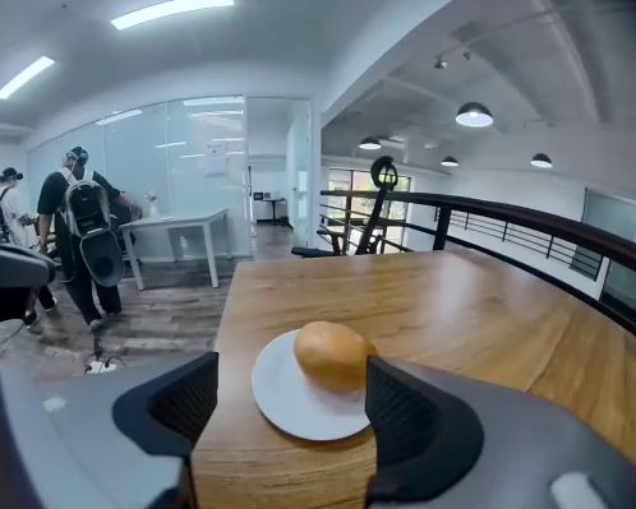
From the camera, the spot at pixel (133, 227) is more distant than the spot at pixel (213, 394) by 1.37 m.
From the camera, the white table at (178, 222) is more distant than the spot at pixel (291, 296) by 1.11 m.
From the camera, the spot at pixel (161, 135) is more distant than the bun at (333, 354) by 1.75 m.
